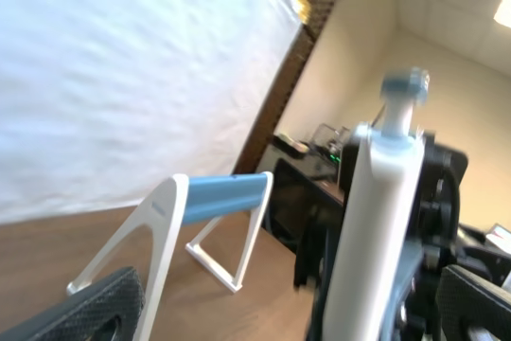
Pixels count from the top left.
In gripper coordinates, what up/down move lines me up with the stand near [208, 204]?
It's 19.3 centimeters down in the gripper's frame.
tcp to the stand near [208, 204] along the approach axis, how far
About 33.9 centimeters, forward only.
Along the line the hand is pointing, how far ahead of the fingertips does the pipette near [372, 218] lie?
About 3.4 centimeters, forward only.
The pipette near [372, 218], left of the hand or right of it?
Confirmed: right.
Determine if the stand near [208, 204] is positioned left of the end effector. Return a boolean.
True
